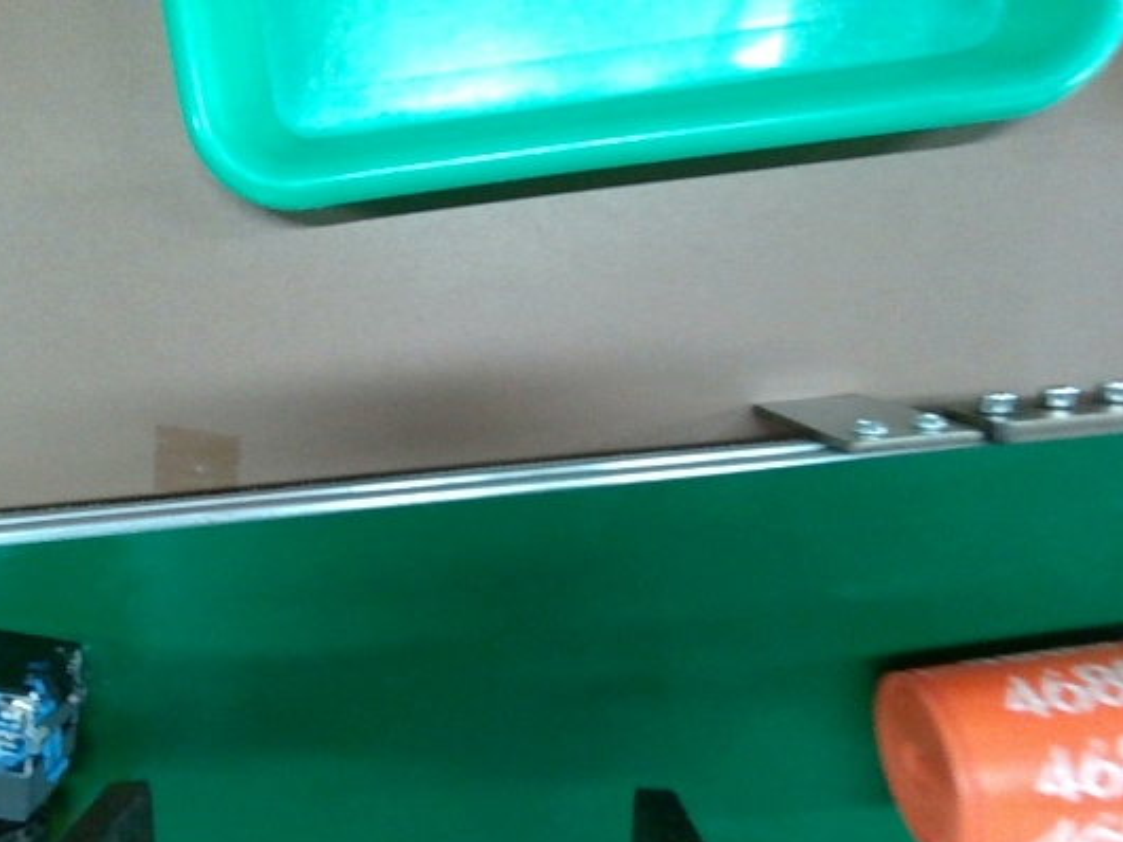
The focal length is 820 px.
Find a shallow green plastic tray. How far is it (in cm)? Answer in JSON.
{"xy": [318, 104], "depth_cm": 24.6}
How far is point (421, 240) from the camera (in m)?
0.256
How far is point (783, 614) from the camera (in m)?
0.210
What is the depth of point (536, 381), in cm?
26.7
